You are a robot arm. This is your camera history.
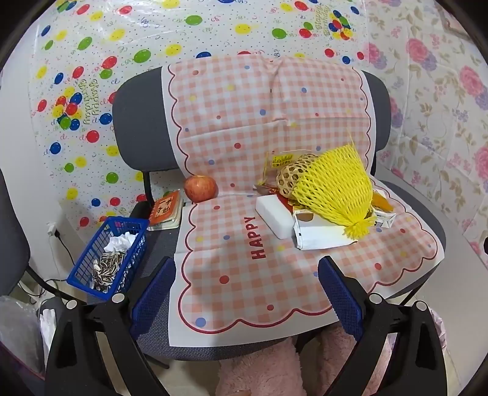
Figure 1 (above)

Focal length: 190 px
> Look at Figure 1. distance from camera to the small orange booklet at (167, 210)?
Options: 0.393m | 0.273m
0.393m
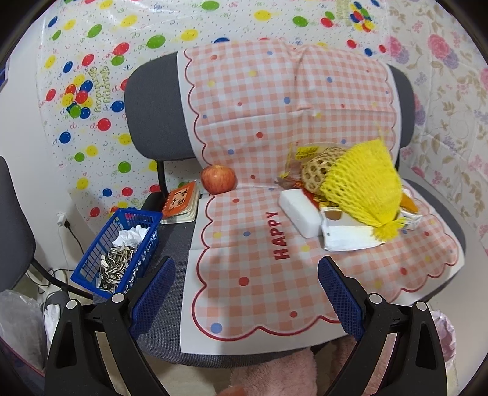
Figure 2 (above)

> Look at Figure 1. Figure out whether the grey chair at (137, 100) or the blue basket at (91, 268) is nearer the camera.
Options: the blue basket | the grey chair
the blue basket
